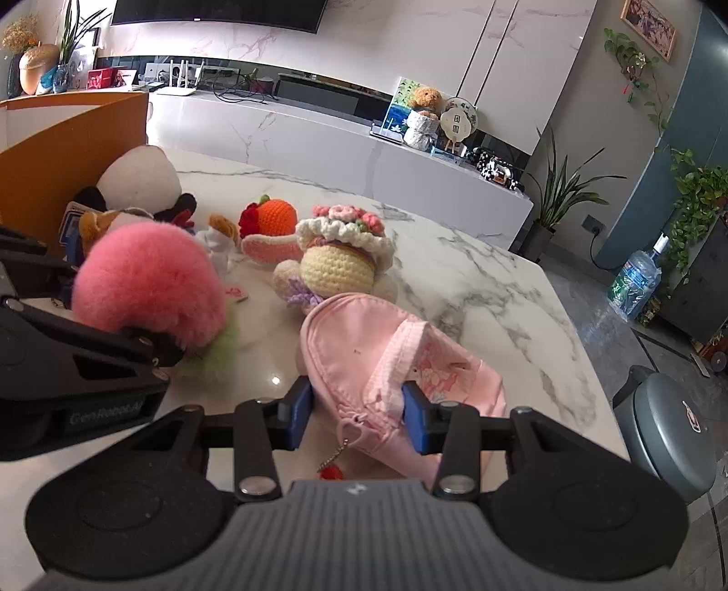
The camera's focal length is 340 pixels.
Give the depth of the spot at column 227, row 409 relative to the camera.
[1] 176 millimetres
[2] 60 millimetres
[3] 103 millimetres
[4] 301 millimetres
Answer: 1
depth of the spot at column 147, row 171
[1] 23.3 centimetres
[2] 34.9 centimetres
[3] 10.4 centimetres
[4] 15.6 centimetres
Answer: 1
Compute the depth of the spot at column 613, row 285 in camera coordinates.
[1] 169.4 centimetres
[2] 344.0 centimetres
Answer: 1
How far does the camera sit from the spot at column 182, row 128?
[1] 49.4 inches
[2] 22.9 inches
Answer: 1
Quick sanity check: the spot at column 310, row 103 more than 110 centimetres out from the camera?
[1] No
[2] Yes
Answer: 2
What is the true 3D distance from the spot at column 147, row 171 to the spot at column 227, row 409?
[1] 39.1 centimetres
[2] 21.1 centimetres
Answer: 2
